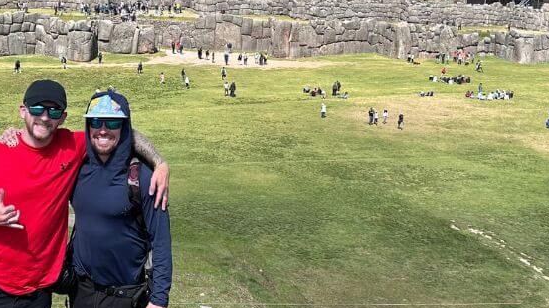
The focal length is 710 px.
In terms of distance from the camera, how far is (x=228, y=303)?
39.9 feet

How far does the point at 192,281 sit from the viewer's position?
1302 cm

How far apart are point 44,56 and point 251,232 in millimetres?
29665

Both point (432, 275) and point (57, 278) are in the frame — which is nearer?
point (57, 278)

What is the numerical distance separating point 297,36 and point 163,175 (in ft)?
145

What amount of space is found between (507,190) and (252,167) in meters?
7.66

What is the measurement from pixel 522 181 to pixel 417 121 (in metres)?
8.35

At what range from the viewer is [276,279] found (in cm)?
1418

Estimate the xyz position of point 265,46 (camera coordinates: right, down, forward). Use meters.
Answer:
(-0.68, -7.33, 48.32)

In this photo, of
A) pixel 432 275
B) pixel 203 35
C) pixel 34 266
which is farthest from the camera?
pixel 203 35

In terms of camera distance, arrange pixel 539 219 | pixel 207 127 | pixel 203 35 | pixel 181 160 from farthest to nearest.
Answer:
pixel 203 35 → pixel 207 127 → pixel 181 160 → pixel 539 219

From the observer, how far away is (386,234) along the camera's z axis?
55.8ft

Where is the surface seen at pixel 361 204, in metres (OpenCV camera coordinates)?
(2.32, 1.36, 19.07)

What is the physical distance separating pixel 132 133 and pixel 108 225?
66cm

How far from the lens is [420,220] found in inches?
715

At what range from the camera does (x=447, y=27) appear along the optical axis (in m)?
51.3

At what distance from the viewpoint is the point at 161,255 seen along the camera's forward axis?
16.3 ft

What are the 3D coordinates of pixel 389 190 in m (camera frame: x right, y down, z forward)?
(3.30, 1.06, 20.56)

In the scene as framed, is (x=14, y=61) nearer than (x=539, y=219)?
No

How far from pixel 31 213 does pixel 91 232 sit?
1.40ft

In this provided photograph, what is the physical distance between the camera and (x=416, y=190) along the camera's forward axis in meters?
20.7

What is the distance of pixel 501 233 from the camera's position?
17.7 meters
